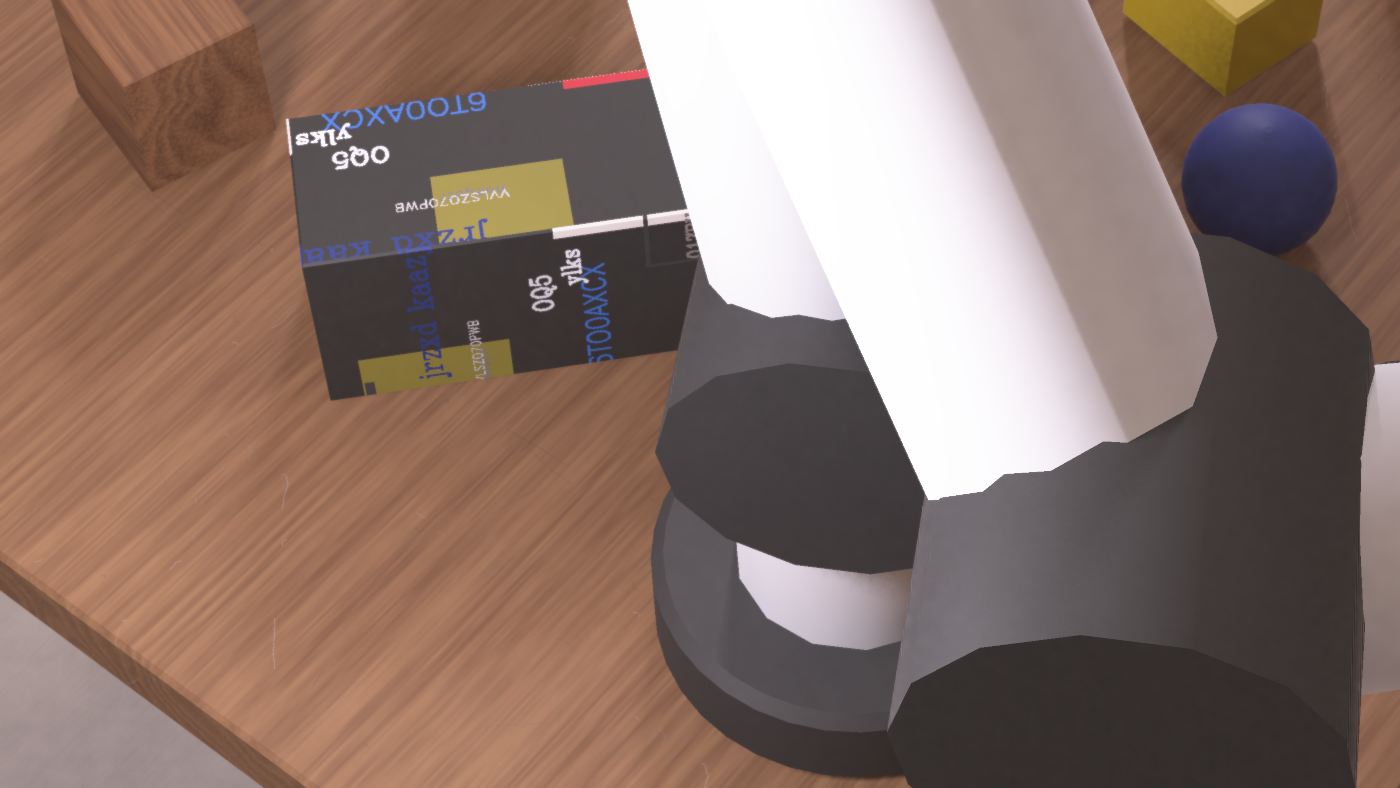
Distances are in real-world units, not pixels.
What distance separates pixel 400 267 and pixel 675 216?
8.9 cm

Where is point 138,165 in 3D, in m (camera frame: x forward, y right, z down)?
(1.077, -0.198, -0.081)

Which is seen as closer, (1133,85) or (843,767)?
(843,767)

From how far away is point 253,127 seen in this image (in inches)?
42.82

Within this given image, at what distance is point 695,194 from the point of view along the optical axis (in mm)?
778

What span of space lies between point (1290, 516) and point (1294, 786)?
0.184 ft

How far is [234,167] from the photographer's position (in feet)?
3.566

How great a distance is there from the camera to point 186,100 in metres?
1.058

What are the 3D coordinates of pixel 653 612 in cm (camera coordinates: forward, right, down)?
(97.1, -1.5, 6.9)

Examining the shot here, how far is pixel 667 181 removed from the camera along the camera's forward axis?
0.981m

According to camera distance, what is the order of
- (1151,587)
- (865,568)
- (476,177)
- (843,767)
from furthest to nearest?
(476,177) → (843,767) → (865,568) → (1151,587)

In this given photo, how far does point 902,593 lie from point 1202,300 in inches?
10.94

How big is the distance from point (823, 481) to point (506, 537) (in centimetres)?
19.3

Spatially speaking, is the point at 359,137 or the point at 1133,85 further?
the point at 1133,85

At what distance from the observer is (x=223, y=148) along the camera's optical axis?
1086 mm

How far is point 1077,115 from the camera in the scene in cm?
62.2

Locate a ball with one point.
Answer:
[1260, 178]

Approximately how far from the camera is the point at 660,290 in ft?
3.294
